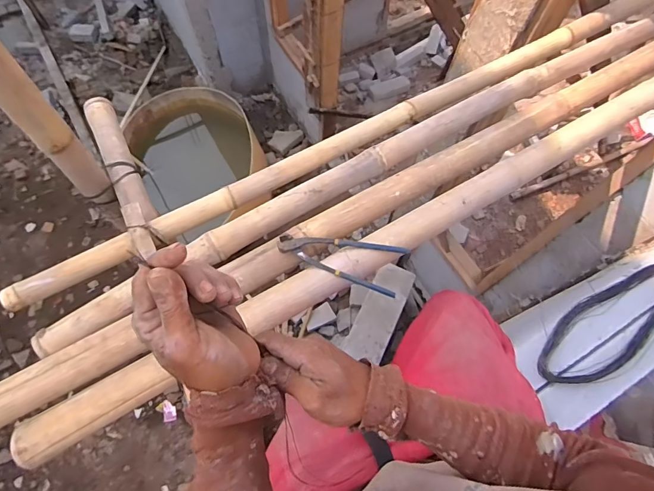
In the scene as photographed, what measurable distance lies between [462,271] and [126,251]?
6.020 ft

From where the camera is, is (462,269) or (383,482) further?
(462,269)

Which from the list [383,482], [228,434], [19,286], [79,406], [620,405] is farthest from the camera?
[620,405]

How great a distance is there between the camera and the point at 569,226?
1.38 meters

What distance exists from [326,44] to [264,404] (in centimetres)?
235.3

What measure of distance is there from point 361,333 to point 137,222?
1.72 meters

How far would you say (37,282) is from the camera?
0.72m

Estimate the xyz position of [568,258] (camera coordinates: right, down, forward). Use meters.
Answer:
(0.840, 0.044, 1.448)

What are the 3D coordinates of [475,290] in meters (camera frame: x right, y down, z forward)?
(0.753, 0.225, 2.111)

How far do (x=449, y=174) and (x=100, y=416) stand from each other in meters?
0.74

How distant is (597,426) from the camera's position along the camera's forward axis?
2.09 meters

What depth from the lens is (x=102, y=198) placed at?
2.832 ft

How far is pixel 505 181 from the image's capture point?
780 mm

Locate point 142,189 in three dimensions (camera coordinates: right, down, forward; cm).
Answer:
(-38.5, -11.7, 85.6)

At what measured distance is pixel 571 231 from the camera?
138.2 centimetres

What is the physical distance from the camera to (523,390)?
66.6 cm

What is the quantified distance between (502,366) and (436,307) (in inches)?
6.12

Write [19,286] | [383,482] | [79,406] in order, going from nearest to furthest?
1. [383,482]
2. [79,406]
3. [19,286]

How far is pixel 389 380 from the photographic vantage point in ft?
1.22

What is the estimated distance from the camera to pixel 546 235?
149.3cm

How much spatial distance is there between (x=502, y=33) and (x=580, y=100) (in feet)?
1.35

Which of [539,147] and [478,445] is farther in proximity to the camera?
[539,147]

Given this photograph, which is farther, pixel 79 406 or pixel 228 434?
pixel 79 406
